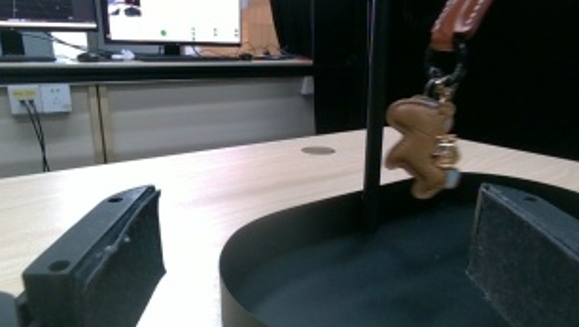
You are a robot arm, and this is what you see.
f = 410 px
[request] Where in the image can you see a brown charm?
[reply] <422, 144>
